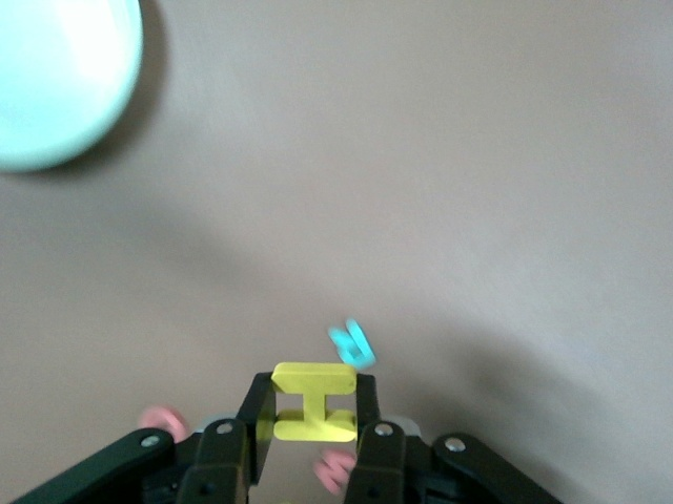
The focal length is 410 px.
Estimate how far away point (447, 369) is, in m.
0.348
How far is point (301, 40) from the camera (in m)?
0.316
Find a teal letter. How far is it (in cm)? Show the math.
Position in the image: (351, 343)
Endpoints: (344, 330), (364, 368)
Size in pixels = √((364 − 344)² + (368 − 330)²) = 43 px
Actual size ≈ 3.7 cm
Depth = focal length × actual size ÷ size in pixels = 410 × 3.7 ÷ 43 = 35.3 cm
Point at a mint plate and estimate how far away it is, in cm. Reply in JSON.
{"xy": [59, 79], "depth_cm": 30.7}
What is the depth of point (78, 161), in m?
0.320
